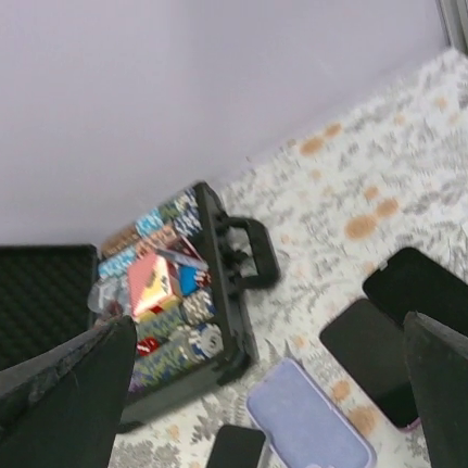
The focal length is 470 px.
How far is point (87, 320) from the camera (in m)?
0.677
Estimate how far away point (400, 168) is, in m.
0.609
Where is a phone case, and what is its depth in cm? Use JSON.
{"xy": [325, 453], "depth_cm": 44.7}
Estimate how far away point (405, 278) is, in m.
0.503
